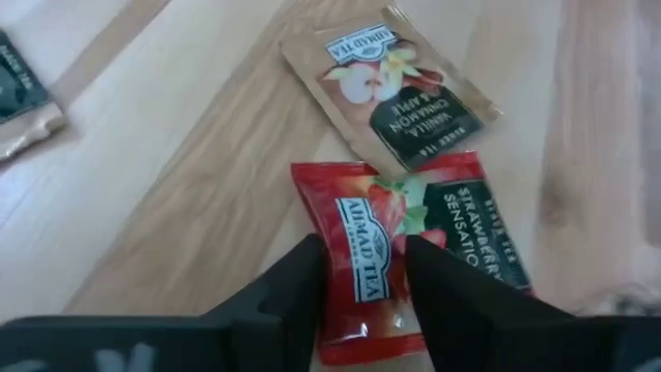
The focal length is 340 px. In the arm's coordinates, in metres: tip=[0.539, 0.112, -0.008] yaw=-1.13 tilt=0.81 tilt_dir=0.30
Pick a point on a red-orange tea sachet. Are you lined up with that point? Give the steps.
Red-orange tea sachet: at (360, 233)
Spot straight below the gripper: (363, 245)
Offset right in the picture ≈ -0.004 m
Offset up in the picture ≈ 0.002 m
Picture right, in the arm's axes = (cos(yaw), sin(yaw)) = (cos(-1.13), sin(-1.13)) = (0.427, -0.904)
Picture up, in the arm's axes = (-sin(yaw), cos(yaw)) = (0.904, 0.427)
Move = offset right × picture right + offset up × picture up = -0.004 × (0.427, -0.904) + 0.002 × (0.904, 0.427) = (0.000, 0.004) m
New position = tip + move = (0.539, 0.112) + (0.000, 0.004) = (0.539, 0.116) m
Distance to move = √(0.000² + 0.004²) = 0.004 m
Lined up (within 0.02 m)? 0.004 < 0.02, so yes
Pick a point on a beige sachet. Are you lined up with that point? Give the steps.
Beige sachet: at (387, 88)
Spot straight below the gripper: (363, 245)
Offset right in the picture ≈ 0.012 m
Offset up in the picture ≈ 0.068 m
Picture right, in the arm's axes = (cos(yaw), sin(yaw)) = (cos(-1.13), sin(-1.13)) = (0.427, -0.904)
Picture up, in the arm's axes = (-sin(yaw), cos(yaw)) = (0.904, 0.427)
Move = offset right × picture right + offset up × picture up = 0.012 × (0.427, -0.904) + 0.068 × (0.904, 0.427) = (0.067, 0.018) m
New position = tip + move = (0.539, 0.112) + (0.067, 0.018) = (0.606, 0.130) m
Distance to move = √(0.067² + 0.018²) = 0.069 m
Lined up (within 0.02 m)? 0.069 ≥ 0.02, so no
